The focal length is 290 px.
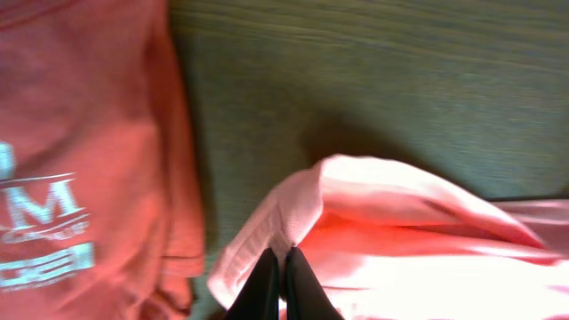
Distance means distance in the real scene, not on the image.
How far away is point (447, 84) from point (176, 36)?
172 millimetres

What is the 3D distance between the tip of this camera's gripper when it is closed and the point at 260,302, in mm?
35

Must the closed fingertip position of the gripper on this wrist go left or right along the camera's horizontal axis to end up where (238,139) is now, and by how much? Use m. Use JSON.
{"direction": "left", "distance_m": 0.029}

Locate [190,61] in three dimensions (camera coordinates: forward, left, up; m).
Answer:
(0.177, 0.058, 0.061)

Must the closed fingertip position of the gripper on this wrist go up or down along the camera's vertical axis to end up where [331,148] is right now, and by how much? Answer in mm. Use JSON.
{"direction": "up", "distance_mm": 42}

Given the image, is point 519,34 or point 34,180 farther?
point 519,34

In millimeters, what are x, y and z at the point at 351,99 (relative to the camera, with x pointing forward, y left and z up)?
(184, -42, 39)

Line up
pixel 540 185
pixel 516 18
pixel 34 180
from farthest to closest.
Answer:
pixel 540 185, pixel 516 18, pixel 34 180

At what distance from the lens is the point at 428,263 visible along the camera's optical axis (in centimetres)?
19.0

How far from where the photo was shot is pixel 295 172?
7.59 inches

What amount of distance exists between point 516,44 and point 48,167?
0.281 metres

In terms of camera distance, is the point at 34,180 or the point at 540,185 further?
the point at 540,185

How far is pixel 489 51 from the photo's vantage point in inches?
7.06

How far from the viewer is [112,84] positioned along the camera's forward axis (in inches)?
5.99

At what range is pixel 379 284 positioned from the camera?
19.6 cm

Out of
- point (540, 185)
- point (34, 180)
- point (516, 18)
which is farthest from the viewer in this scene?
point (540, 185)

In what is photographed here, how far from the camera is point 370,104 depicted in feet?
0.606

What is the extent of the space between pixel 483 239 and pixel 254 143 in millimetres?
167

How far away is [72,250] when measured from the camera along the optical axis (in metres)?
0.164

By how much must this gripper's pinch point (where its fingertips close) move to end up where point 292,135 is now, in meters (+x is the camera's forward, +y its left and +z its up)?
(0.093, -0.006, 0.050)

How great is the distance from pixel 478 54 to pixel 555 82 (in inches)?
2.16

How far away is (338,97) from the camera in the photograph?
0.183 meters

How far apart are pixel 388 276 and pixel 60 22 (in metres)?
0.238

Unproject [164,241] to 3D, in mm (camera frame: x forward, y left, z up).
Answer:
(182, 77, -51)

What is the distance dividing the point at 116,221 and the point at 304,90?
0.453 feet

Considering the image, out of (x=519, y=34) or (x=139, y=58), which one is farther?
(x=519, y=34)

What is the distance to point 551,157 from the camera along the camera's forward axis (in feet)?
0.638
